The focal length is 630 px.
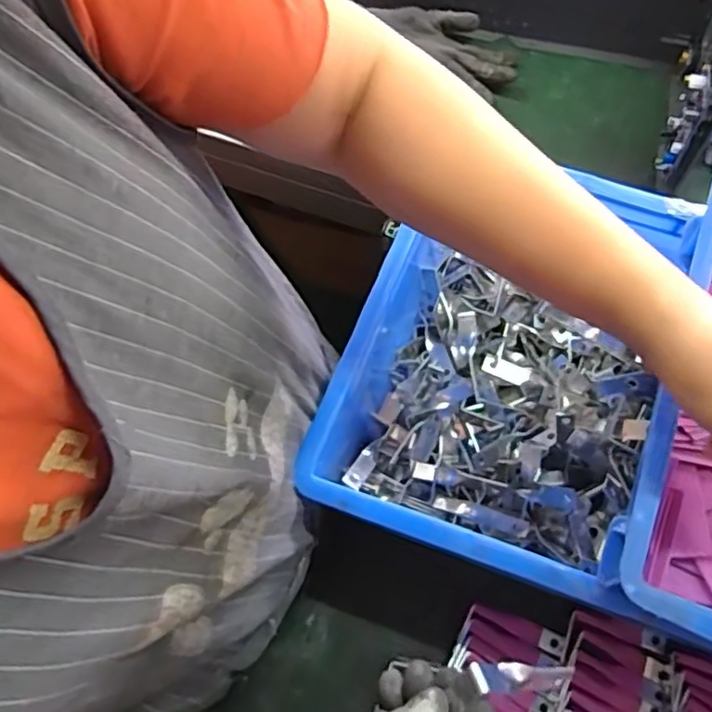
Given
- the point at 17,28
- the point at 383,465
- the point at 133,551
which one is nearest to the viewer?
the point at 17,28

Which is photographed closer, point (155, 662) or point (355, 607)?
point (155, 662)

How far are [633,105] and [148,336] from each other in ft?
1.992

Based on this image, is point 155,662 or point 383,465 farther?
point 383,465

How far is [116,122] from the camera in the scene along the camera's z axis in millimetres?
238

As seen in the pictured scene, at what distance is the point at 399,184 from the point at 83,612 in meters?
0.231

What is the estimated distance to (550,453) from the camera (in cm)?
53.6

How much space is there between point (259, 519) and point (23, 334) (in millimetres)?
194

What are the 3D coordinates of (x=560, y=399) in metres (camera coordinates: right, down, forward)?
(0.171, 0.035, 0.504)

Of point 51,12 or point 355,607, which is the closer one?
point 51,12

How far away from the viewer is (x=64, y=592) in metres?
0.243

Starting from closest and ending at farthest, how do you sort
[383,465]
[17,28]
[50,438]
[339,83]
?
[17,28] → [50,438] → [339,83] → [383,465]

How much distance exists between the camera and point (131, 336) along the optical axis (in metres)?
0.242

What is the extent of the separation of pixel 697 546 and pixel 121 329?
319 millimetres

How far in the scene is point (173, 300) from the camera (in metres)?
0.256

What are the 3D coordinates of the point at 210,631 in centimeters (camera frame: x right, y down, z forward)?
(-7.3, 14.3, 35.2)

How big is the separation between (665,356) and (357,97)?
193 millimetres

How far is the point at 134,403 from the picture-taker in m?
0.248

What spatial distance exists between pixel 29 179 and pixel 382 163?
0.167 m

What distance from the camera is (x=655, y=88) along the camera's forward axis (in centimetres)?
65.0

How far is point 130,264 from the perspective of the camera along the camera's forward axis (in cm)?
23.7

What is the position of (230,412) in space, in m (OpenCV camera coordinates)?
(-0.057, 0.026, 0.317)

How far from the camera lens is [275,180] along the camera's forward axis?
73.3 cm
